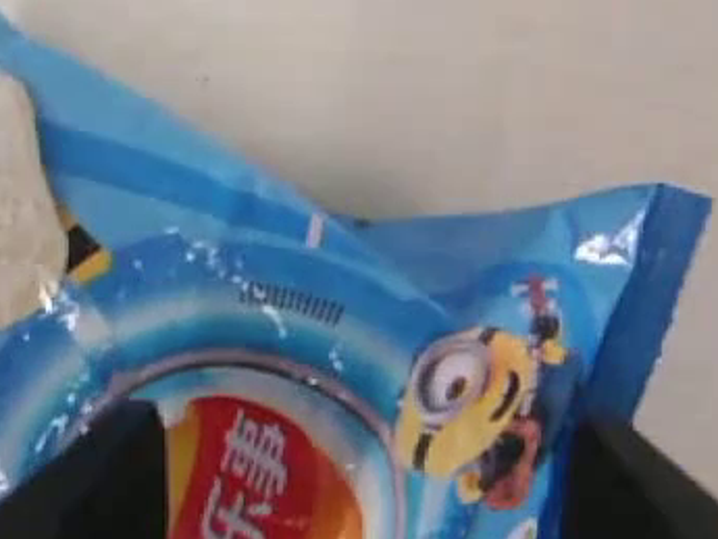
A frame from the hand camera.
Tell me the distance from the viewpoint to the point at 227,90.
[A] 17.8 cm
[B] 9.1 cm
[C] 4.7 cm
Answer: A
Tell me the distance from the viewpoint to the point at 246,448.
[A] 21.6 cm
[B] 8.5 cm
[C] 13.5 cm
[D] 5.3 cm
Answer: C
Tell me the distance from the viewpoint to the point at 340,502.
[A] 2.3 cm
[B] 7.6 cm
[C] 13.8 cm
[D] 4.1 cm
Answer: C
Tell me the distance from the viewpoint to the point at 288,386.
[A] 13.5 cm
[B] 19.9 cm
[C] 29.3 cm
Answer: A
